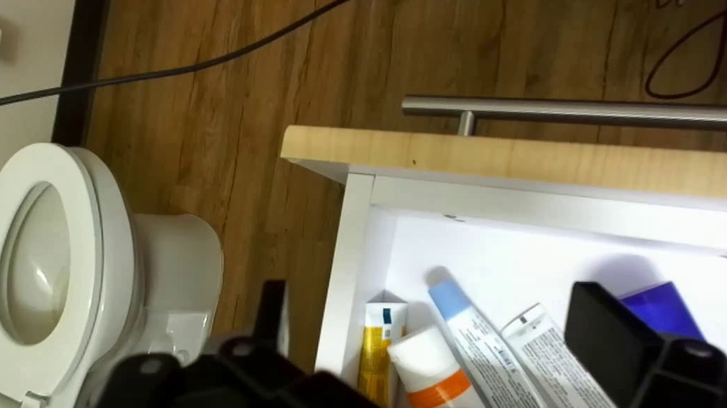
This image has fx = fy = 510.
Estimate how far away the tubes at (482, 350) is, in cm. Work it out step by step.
Actual size ≈ 2.5 cm
Edge pixels: (465, 362), (502, 338)
Size in the image = sqrt((502 - 465)^2 + (362 - 338)^2) = 44 px
Depth = focal length * actual size / size in the image = 510 * 2.5 / 44 = 29.0 cm
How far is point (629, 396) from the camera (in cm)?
12.8
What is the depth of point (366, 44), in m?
1.157
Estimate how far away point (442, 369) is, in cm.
28.0
